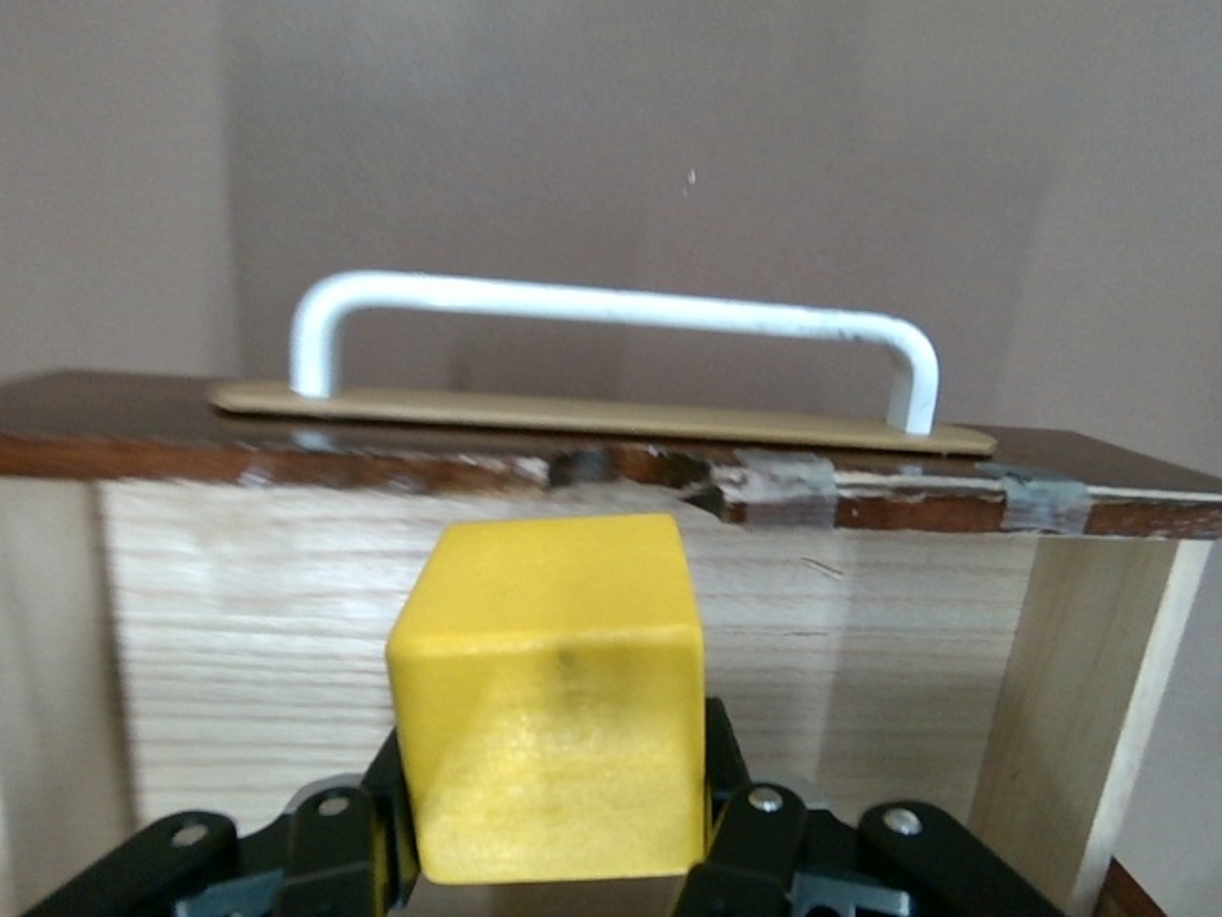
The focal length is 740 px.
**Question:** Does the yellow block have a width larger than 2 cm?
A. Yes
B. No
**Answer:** A

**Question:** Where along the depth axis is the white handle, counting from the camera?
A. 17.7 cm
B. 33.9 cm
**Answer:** A

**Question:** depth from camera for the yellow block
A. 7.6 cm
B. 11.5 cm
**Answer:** B

